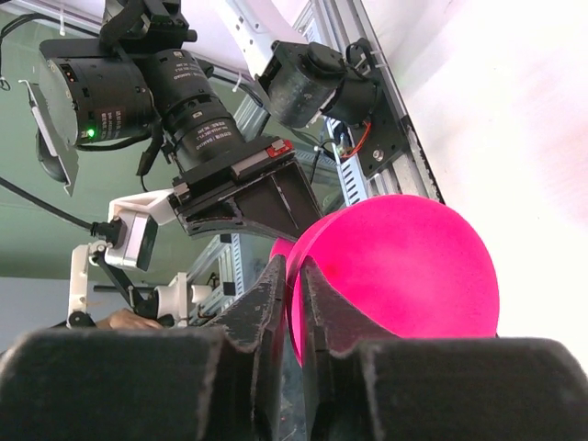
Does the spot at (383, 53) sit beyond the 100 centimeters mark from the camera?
no

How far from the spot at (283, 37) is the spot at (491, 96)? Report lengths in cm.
approx. 21.8 centimeters

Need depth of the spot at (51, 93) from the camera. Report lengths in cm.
approx. 25.2 centimeters

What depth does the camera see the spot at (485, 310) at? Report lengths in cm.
approx. 15.2 centimeters

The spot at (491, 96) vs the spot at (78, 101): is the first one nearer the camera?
no

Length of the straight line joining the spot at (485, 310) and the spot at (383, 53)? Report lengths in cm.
approx. 41.2 centimeters

